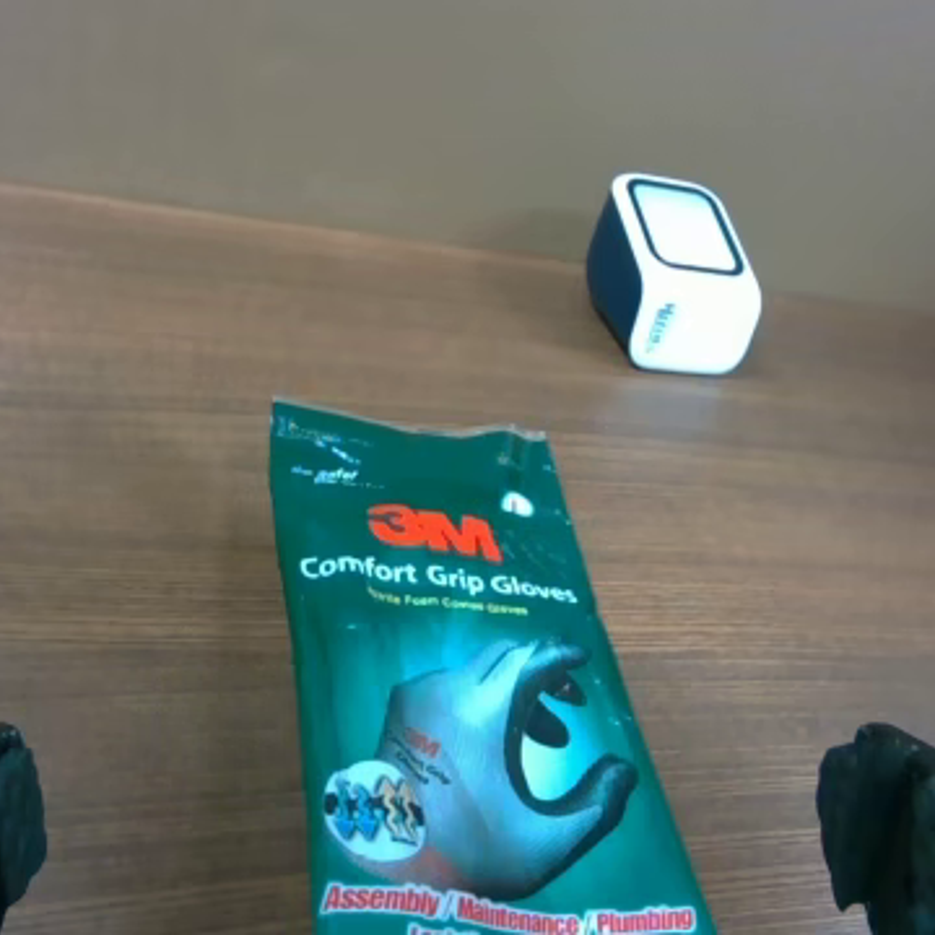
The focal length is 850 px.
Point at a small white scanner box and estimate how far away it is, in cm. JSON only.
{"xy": [668, 274], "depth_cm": 52.4}
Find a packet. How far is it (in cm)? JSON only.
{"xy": [489, 814], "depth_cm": 25.0}
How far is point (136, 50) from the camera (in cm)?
51.8
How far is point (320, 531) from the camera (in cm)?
33.4
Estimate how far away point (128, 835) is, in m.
0.246
